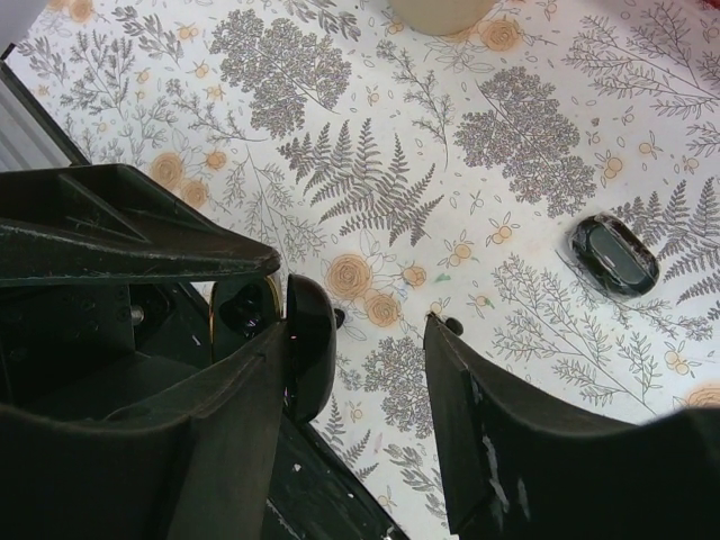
### Where along the depth axis is the surface at x=75, y=93, counting from the camera? (Unit: cm)
Around 47.1 cm

### The surface at x=23, y=323 is how far from the camera? (Unit: cm)
Around 15.1 cm

### So how far away from us is the surface at x=354, y=168 in this picture? (Unit: cm)
Around 38.9 cm

### The surface at x=144, y=51 is how far from the camera? (Unit: cm)
Around 45.2 cm

### Between the surface at x=99, y=469 and the surface at x=263, y=395, which is nearer the lens?
The surface at x=99, y=469

